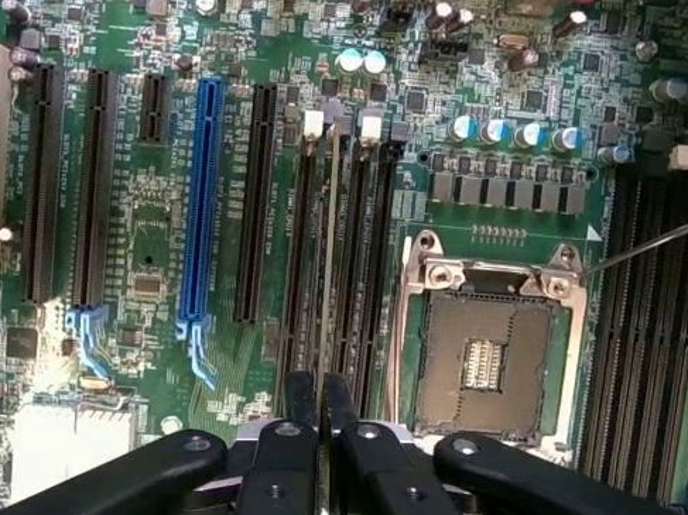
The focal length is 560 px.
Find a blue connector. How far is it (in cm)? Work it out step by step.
Position in the image: (209, 98)
Edges: (195, 374), (205, 77)
Span in the image = sqrt((205 - 195)^2 + (374 - 77)^2) = 297 px
True span: about 10.7 cm
Distance from the camera = focal length * true span / span in the image = 560 * 10.7 / 297 = 20.2 cm
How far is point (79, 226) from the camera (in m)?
0.204
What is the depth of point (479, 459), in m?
0.099
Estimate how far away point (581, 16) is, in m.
0.200
